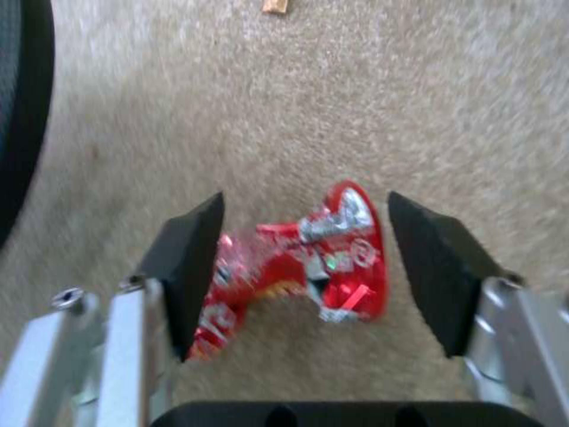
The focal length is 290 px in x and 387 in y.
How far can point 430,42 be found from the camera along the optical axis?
0.696 ft

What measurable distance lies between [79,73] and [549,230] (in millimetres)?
382

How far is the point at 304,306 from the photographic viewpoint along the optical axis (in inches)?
6.51

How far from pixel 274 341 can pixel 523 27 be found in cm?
23.6

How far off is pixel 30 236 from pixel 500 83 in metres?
0.348

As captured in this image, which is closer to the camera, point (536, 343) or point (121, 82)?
point (536, 343)

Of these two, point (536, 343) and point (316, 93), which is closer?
point (536, 343)

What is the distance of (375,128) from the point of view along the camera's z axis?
0.636ft

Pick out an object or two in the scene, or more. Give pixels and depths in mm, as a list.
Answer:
- crumpled red wrapper (308,264): 137 mm

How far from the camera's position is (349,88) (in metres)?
0.210

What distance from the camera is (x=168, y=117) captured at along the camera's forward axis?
0.768 ft

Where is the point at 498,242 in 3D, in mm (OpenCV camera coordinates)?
(116, 12, 154)

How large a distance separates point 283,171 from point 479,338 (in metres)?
0.138

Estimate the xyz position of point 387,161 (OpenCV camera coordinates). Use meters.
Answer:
(0.066, -0.025, 0.184)

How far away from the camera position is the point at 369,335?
15.2 cm

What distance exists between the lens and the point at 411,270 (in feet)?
0.357

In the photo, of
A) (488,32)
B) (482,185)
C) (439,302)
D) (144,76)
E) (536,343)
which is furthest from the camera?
(144,76)

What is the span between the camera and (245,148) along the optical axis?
0.208 metres
